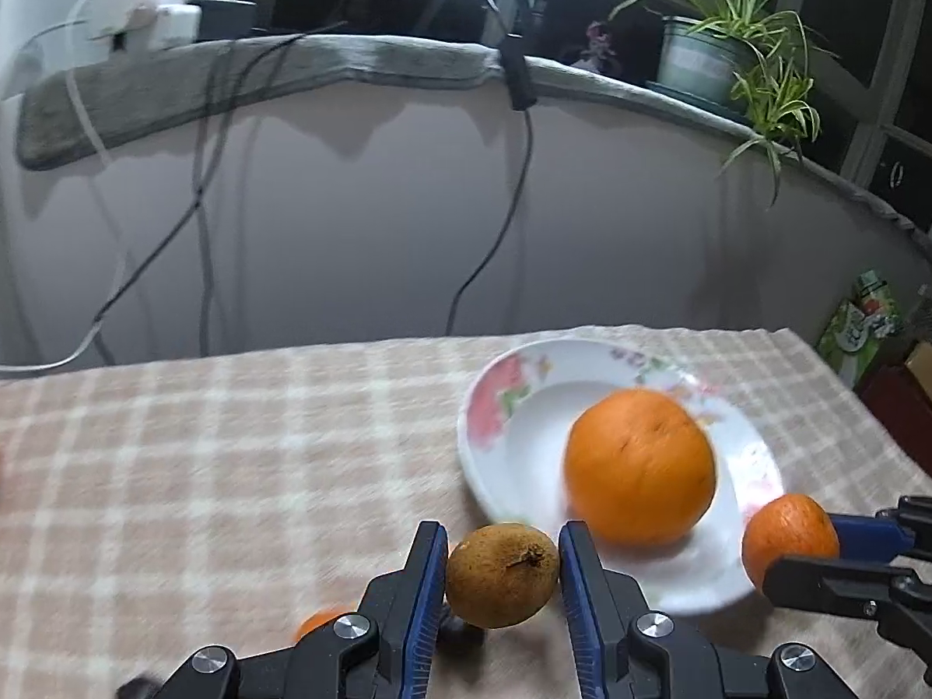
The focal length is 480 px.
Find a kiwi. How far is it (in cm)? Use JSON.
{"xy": [506, 568], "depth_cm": 11.1}
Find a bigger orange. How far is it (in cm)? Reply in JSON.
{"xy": [639, 462], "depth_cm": 18.4}
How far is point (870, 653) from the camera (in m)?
0.185
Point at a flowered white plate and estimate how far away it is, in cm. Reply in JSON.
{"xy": [523, 403], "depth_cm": 25.6}
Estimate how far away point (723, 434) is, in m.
0.264
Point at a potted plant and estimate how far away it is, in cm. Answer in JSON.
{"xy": [727, 30], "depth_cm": 36.1}
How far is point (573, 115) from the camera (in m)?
0.376
